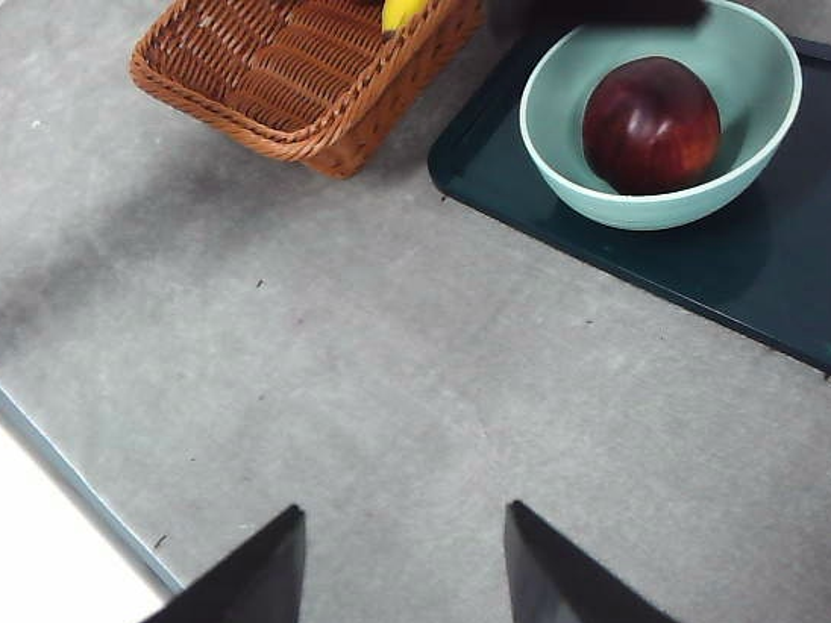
Which would be closer to the fingertips, the teal bowl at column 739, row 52 or the basket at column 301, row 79?
A) the basket B) the teal bowl
B) the teal bowl
Is the gripper to the left of the dark tray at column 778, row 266 in the image?
A) Yes B) No
A) Yes
How far forward along the gripper's axis does the dark tray sit relative to the gripper's fingertips?
A) 0.113 m B) 0.205 m
B) 0.205 m
